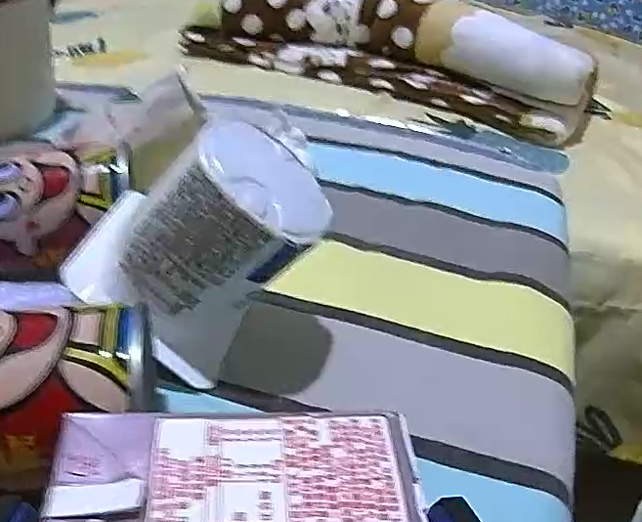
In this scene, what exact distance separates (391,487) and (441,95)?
0.611m

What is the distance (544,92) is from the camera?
0.605 m

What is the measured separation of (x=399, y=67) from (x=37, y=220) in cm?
55.5

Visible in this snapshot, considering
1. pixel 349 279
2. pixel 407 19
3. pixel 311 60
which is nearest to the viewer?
pixel 349 279

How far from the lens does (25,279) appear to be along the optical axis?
217 millimetres

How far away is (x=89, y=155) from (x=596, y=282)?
15.63 inches

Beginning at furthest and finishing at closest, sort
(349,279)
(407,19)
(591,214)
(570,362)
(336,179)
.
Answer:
(407,19)
(591,214)
(336,179)
(349,279)
(570,362)

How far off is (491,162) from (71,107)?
290 millimetres

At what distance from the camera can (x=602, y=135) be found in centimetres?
66.7

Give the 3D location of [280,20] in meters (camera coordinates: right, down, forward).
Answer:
(-0.040, -0.300, 0.705)

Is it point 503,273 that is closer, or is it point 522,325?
point 522,325

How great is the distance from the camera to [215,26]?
73.3cm

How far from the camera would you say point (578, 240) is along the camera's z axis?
461 millimetres

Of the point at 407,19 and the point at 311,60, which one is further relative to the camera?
the point at 311,60

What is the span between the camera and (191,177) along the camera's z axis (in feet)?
0.527

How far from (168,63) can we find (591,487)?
26.52 inches

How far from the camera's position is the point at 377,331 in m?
0.221

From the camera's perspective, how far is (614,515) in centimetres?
48.3

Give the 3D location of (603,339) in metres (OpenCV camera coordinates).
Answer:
(0.239, 0.057, 0.465)

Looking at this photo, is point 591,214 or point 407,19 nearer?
point 591,214

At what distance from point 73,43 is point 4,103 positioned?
57.3 cm

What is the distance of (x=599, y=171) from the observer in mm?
571

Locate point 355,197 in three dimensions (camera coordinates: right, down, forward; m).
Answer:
(0.018, -0.032, 0.306)
